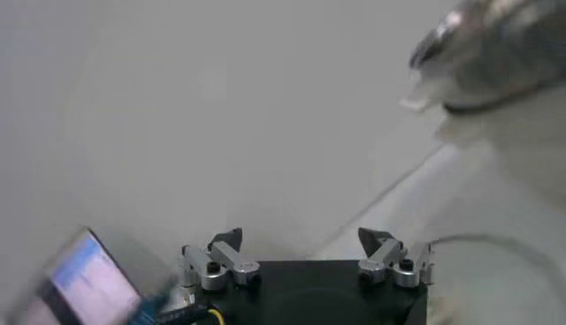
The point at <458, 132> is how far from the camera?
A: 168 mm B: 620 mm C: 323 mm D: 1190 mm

C

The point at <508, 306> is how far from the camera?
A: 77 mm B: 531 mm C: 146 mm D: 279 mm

D

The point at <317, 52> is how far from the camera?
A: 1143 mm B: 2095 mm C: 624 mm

C

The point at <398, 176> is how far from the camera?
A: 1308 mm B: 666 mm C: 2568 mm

B

